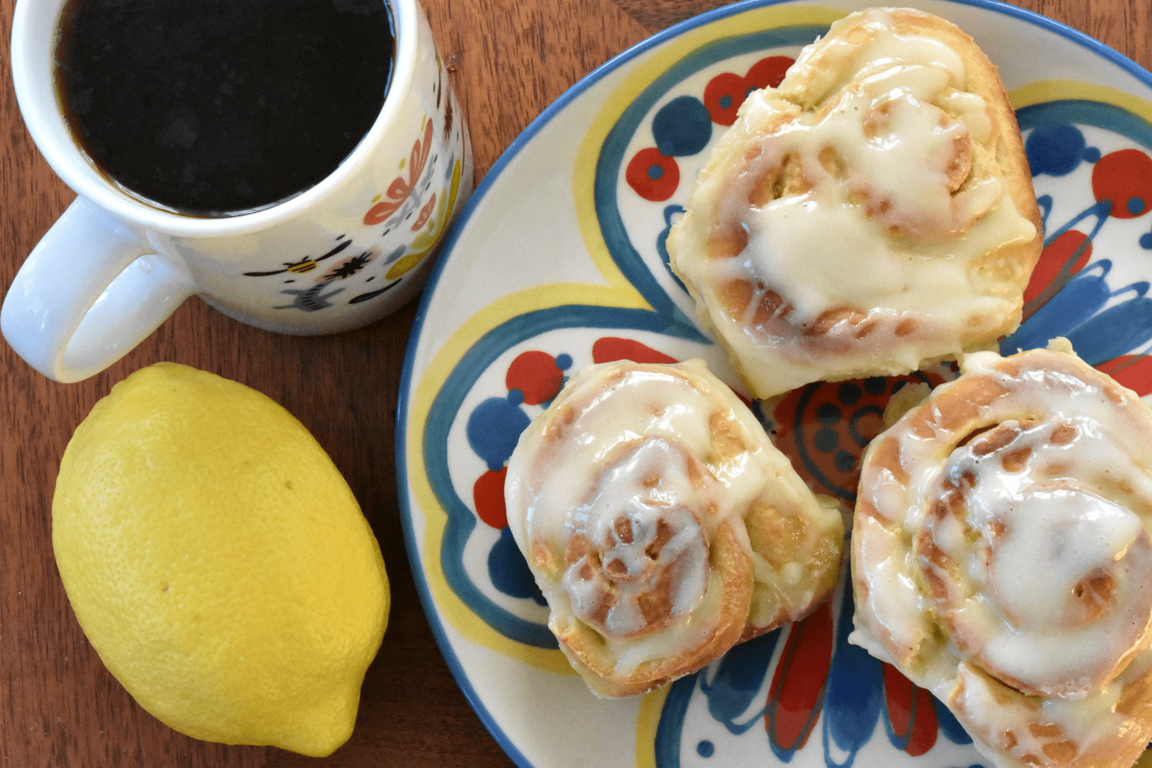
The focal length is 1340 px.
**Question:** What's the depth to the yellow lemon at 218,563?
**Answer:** 10.4 inches

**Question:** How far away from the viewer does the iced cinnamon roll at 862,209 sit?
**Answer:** 10.7 inches

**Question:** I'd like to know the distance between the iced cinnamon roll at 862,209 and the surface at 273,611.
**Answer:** 5.6 inches

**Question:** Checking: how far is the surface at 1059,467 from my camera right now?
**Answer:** 10.4 inches

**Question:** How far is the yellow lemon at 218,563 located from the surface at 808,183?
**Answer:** 5.5 inches

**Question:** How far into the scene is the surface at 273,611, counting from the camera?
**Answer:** 10.5 inches

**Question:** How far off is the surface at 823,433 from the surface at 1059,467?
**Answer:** 2.2 inches

